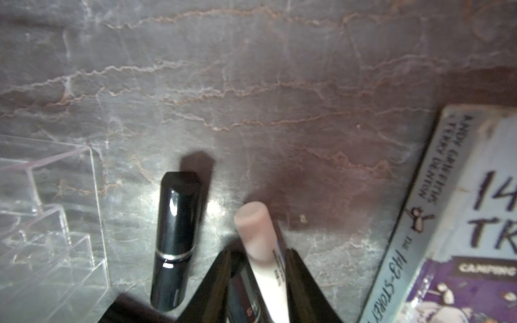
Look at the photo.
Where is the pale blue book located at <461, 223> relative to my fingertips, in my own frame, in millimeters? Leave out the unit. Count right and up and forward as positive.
(+93, +27, -1)
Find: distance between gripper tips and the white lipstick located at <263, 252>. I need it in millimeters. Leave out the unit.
6
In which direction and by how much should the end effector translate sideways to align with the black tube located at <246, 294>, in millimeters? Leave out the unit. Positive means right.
-6
